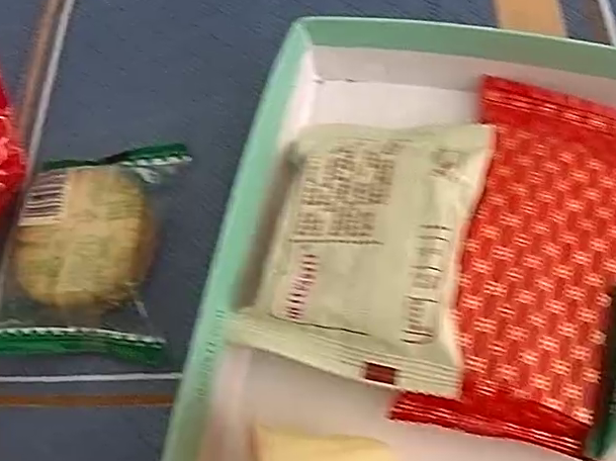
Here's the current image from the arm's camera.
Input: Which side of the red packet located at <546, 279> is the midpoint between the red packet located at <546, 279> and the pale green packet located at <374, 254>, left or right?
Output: left
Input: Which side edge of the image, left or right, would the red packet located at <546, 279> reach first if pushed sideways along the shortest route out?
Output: right
